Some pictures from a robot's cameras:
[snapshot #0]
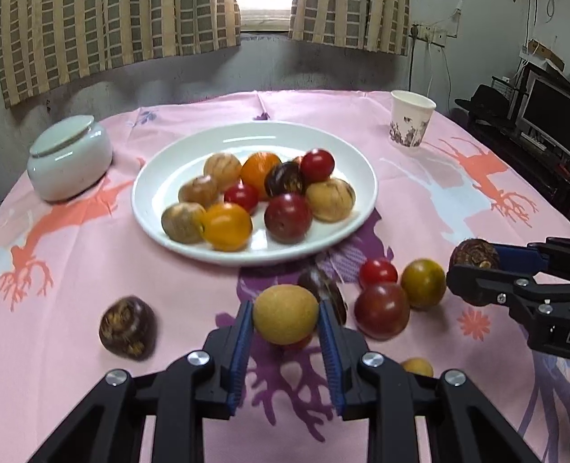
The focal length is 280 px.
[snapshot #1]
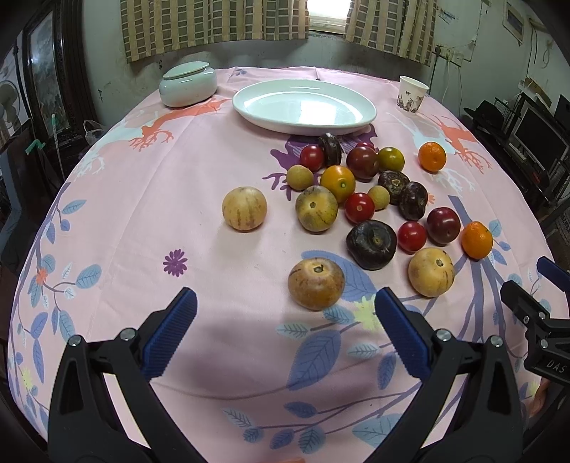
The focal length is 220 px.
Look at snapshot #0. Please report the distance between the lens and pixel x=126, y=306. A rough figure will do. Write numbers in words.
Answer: One hundred sixty-five millimetres.
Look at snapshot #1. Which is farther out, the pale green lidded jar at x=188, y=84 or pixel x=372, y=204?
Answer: The pale green lidded jar at x=188, y=84.
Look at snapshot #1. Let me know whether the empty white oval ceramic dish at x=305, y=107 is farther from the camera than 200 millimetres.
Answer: Yes.
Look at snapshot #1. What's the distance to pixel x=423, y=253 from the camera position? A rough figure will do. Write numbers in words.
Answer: One hundred sixty-three millimetres.
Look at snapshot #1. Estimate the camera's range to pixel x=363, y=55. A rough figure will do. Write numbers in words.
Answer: Eight hundred five millimetres.
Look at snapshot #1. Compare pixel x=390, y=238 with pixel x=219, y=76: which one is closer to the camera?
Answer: Pixel x=390, y=238.
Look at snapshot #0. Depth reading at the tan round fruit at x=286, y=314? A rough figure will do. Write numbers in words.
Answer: One hundred eight millimetres.
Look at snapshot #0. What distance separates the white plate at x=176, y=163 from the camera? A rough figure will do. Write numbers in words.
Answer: Three hundred thirteen millimetres.
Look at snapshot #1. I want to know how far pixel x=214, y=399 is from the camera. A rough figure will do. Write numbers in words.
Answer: One hundred thirteen millimetres.
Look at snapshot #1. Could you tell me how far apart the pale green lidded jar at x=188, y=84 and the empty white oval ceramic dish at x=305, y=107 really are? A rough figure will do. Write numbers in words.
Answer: Two hundred forty-eight millimetres.
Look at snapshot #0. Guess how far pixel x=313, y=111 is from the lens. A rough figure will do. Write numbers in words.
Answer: Four hundred sixty-four millimetres.
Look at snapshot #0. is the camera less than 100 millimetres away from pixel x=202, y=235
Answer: No.
